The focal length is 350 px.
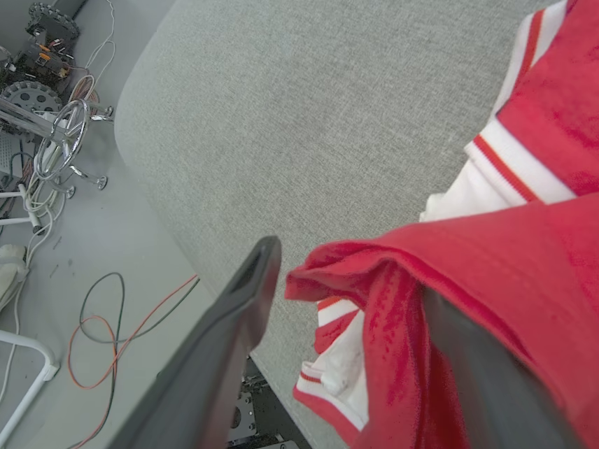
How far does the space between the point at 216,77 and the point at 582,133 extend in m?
0.268

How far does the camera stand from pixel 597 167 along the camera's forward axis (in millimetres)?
98

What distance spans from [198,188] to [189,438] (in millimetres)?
240

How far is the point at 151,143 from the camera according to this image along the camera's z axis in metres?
0.341

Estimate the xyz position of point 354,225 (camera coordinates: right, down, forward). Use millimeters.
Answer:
(29, 1, 178)

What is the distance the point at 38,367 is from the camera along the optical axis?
159.3 centimetres

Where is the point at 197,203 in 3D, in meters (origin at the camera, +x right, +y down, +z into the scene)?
(-0.080, -0.016, 0.280)

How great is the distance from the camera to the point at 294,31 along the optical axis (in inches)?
9.53

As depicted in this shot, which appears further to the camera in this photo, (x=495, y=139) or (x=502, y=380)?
(x=495, y=139)

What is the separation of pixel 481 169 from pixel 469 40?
81 millimetres

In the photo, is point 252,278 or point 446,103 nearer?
point 252,278

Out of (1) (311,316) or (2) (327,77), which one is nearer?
(1) (311,316)

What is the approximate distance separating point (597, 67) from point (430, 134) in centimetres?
7.3

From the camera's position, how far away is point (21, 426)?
154.5cm

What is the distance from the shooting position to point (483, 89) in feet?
0.487

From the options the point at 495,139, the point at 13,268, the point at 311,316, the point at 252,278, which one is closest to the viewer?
the point at 252,278

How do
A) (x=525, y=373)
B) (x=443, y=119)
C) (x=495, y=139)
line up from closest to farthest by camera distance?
(x=525, y=373) → (x=495, y=139) → (x=443, y=119)

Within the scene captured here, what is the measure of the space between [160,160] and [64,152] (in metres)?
1.920

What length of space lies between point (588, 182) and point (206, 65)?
29.9cm

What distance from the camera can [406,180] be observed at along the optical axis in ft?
0.535

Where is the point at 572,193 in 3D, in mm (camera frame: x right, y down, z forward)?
(89, -10, 102)

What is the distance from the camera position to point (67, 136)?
6.001ft

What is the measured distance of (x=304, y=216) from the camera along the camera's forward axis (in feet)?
0.664
